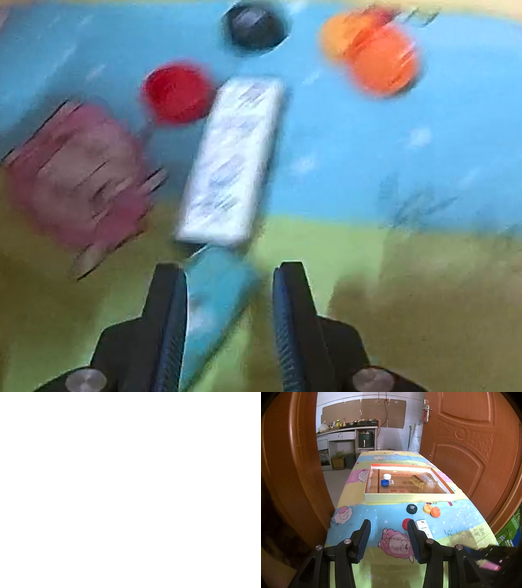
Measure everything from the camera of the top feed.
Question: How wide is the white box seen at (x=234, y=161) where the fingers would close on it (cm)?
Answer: The estimated width of the white box seen at (x=234, y=161) is 2.9 cm.

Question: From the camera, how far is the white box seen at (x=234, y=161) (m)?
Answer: Measured from the camera, the white box seen at (x=234, y=161) is 0.202 m away.

